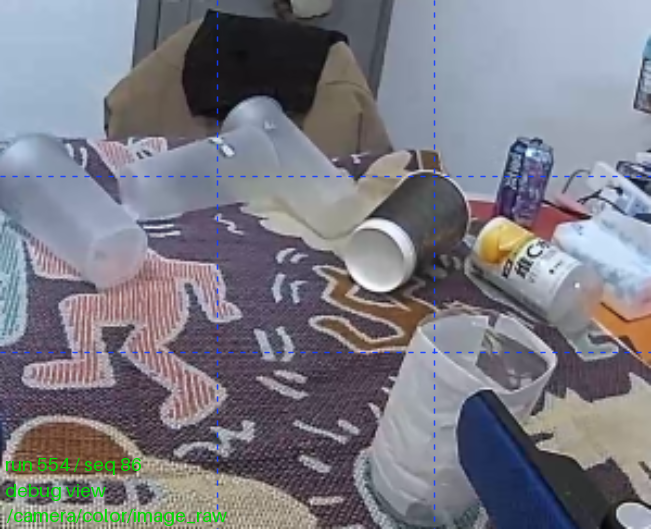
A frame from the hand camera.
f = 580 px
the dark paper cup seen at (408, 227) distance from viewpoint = 49 centimeters
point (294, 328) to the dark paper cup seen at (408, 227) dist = 14 centimeters
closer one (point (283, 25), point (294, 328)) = point (294, 328)
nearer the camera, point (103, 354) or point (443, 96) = point (103, 354)
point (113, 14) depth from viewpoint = 161 centimeters
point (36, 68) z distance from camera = 159 centimeters
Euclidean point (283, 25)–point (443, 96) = 74 centimeters
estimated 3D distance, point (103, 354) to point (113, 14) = 161 centimeters
